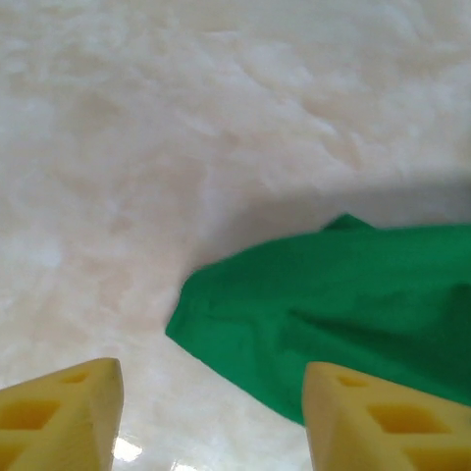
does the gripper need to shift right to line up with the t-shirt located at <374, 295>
Yes

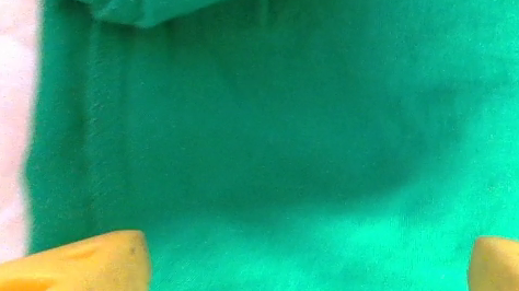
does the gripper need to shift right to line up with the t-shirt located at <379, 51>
Yes

